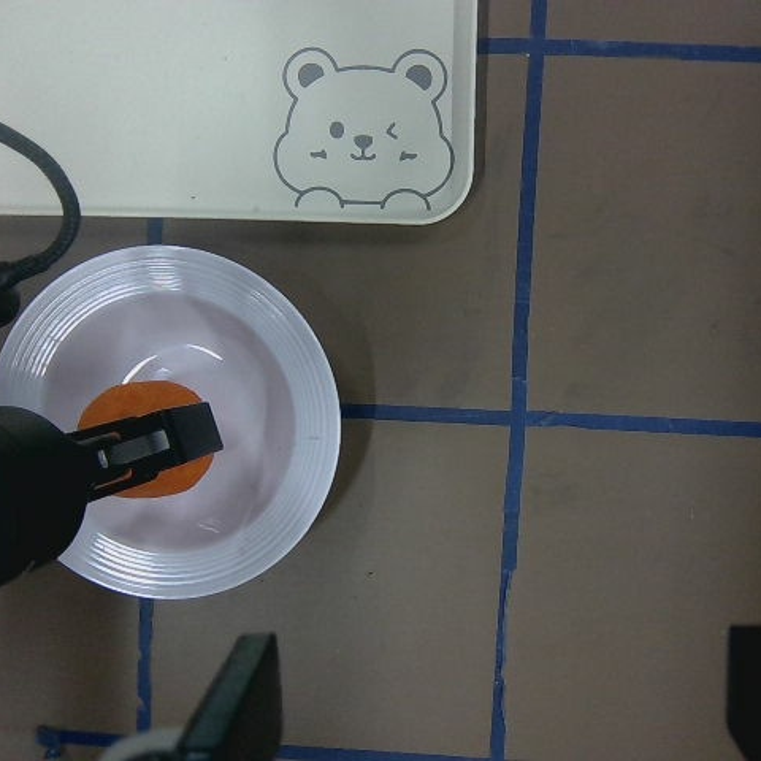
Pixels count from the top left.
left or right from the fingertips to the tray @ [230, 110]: left
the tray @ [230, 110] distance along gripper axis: 13.4 inches
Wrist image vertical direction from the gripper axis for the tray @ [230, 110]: up
